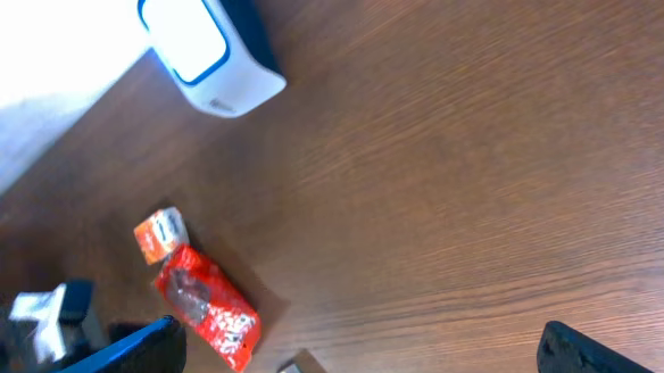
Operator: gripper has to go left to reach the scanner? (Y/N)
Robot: Y
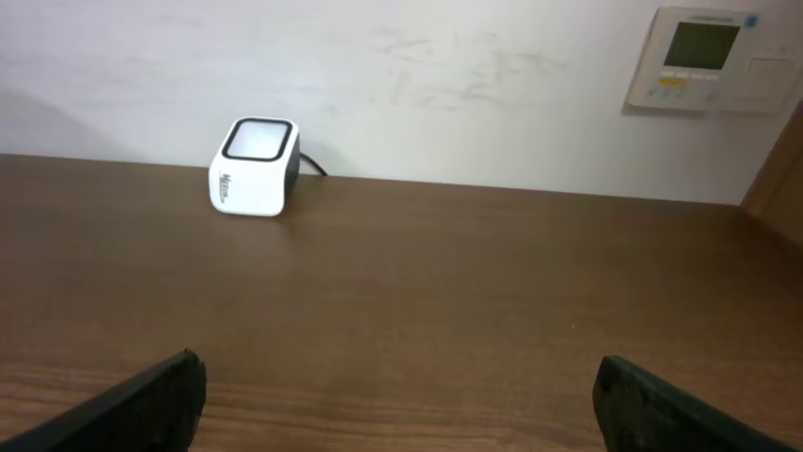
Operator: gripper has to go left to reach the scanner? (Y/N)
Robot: Y
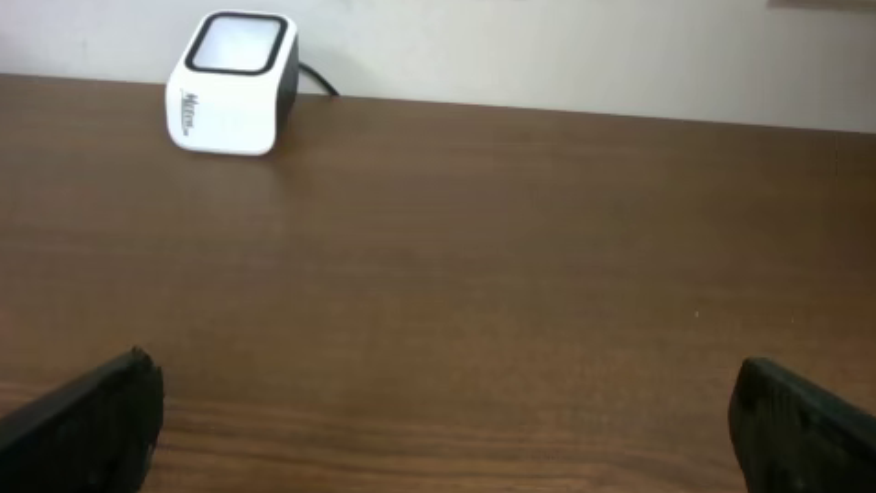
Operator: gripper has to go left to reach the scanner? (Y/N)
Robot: Y
